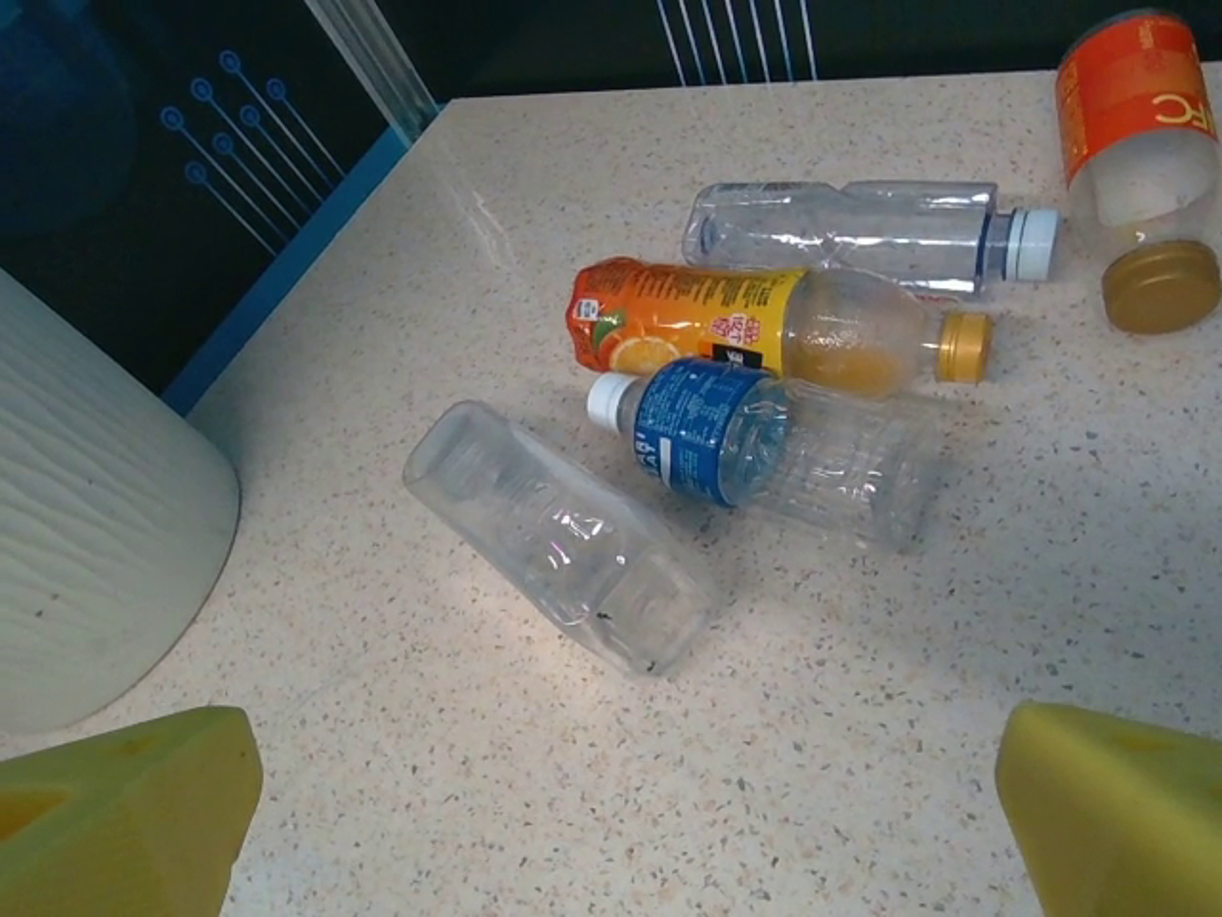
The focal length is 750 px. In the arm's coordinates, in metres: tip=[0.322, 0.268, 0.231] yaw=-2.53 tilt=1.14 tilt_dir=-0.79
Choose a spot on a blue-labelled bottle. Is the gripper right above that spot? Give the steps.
Blue-labelled bottle: at (755, 446)
Going straight down, the gripper lands: below the picture
Error right in the picture ≈ 0.000 m
Error up in the picture ≈ 0.167 m
Picture right, in the arm's axes = (cos(yaw), sin(yaw)) = (cos(-2.53), sin(-2.53)) = (-0.819, -0.574)
Picture up, in the arm's axes = (-sin(yaw), cos(yaw)) = (0.574, -0.819)
Move = error right · picture right + error up · picture up = 0.000 · (-0.819, -0.574) + 0.167 · (0.574, -0.819) = (0.096, -0.137) m
New position = tip + move = (0.322, 0.268) + (0.096, -0.137) = (0.418, 0.131) m
Length of the move = √(0.096² + (-0.137)²) = 0.167 m
Lined up (within 0.02 m)? 0.167 ≥ 0.02, so no
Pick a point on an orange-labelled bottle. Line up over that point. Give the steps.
Orange-labelled bottle: at (1144, 115)
Going straight down, the gripper lands: below the picture
Error right in the picture ≈ 0.189 m
Error up in the picture ≈ 0.285 m
Picture right, in the arm's axes = (cos(yaw), sin(yaw)) = (cos(-2.53), sin(-2.53)) = (-0.819, -0.574)
Picture up, in the arm's axes = (-sin(yaw), cos(yaw)) = (0.574, -0.819)
Move = error right · picture right + error up · picture up = 0.189 · (-0.819, -0.574) + 0.285 · (0.574, -0.819) = (0.009, -0.342) m
New position = tip + move = (0.322, 0.268) + (0.009, -0.342) = (0.331, -0.074) m
Length of the move = √(0.009² + (-0.342)²) = 0.342 m
Lined up before moving (within 0.02 m)? 0.342 ≥ 0.02, so no
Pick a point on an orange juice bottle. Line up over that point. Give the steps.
Orange juice bottle: at (745, 321)
Going straight down, the gripper lands: below the picture
Error right in the picture ≈ 0.006 m
Error up in the picture ≈ 0.233 m
Picture right, in the arm's axes = (cos(yaw), sin(yaw)) = (cos(-2.53), sin(-2.53)) = (-0.819, -0.574)
Picture up, in the arm's axes = (-sin(yaw), cos(yaw)) = (0.574, -0.819)
Move = error right · picture right + error up · picture up = 0.006 · (-0.819, -0.574) + 0.233 · (0.574, -0.819) = (0.129, -0.194) m
New position = tip + move = (0.322, 0.268) + (0.129, -0.194) = (0.451, 0.074) m
Length of the move = √(0.129² + (-0.194)²) = 0.233 m
Lined up before moving (within 0.02 m)? 0.233 ≥ 0.02, so no
